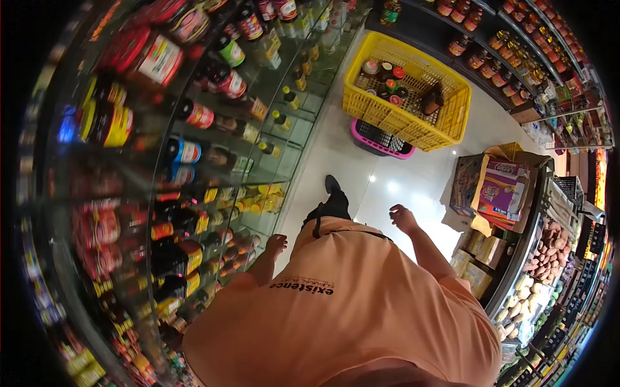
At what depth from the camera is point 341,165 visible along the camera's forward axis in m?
1.504

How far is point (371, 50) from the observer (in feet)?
2.615

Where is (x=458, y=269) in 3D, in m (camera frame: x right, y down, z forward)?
(1.282, 0.657, 1.386)

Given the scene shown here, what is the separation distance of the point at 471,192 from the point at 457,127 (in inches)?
29.90

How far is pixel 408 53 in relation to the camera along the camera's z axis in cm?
70.6

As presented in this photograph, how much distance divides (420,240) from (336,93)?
4.522 ft

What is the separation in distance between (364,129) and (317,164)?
1.507ft

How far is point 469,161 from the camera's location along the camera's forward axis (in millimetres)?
1245

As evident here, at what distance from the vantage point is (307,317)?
8.22 inches

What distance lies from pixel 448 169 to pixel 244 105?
5.411 feet

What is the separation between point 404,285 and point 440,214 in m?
1.556

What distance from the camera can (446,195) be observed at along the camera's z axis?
144.4cm

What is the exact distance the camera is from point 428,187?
1610mm

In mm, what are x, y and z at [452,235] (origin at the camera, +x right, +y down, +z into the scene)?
(1244, 355, 1489)

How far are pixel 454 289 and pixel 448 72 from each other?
0.908 m

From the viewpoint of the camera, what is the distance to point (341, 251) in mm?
384

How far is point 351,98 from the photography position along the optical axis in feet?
2.599

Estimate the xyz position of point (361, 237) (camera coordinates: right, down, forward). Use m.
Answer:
(0.101, 0.094, 0.446)
